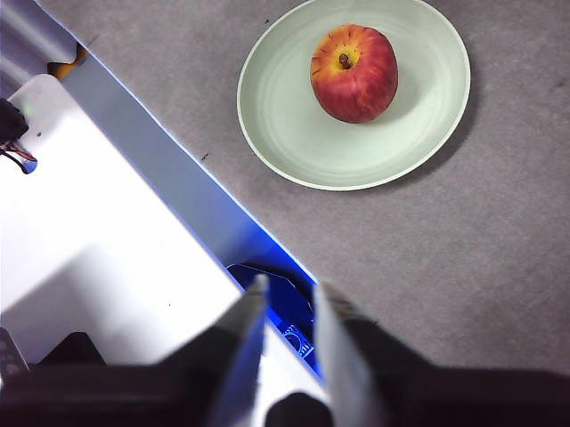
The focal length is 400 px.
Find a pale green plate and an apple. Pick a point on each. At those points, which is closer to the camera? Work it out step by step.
Pale green plate: pixel (319, 151), depth ≈ 36.1 cm
Apple: pixel (353, 61), depth ≈ 30.9 cm
Comparison: 30.9 < 36.1
Closer to the camera: apple
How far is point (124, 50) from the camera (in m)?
0.451
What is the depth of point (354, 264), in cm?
32.7
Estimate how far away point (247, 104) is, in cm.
38.2
